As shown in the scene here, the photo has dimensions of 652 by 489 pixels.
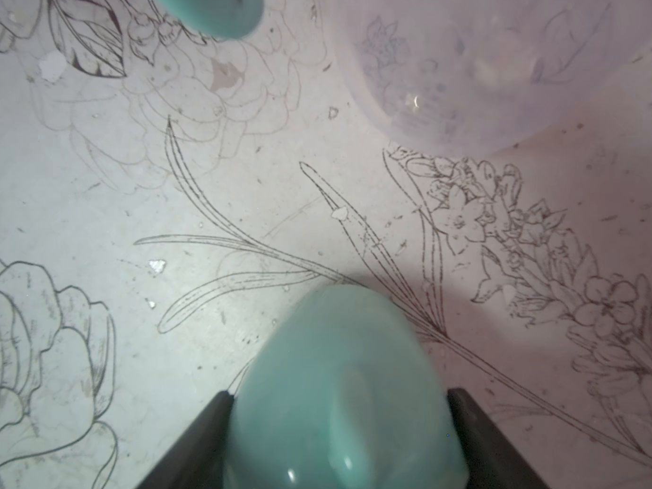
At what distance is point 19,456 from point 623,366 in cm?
23.7

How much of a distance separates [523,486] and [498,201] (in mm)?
86

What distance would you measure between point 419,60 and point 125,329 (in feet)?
0.500

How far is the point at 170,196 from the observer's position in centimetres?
12.9

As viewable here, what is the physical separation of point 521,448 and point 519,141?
10.8 cm

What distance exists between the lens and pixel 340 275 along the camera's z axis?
124 mm

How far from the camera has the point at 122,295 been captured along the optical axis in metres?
0.132

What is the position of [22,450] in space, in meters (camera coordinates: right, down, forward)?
(-0.121, 0.077, 0.137)

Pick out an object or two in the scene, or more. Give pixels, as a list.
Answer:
- teal dome cap (342, 407)

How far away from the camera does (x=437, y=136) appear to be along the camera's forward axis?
120 mm

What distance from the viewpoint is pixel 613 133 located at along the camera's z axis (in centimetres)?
11.4

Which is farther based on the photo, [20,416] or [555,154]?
[20,416]

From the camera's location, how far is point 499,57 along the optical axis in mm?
117

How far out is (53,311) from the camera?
135 millimetres

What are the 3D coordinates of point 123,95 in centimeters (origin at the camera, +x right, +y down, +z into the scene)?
(-8.2, -5.7, 13.0)

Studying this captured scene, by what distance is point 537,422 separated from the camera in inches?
4.69
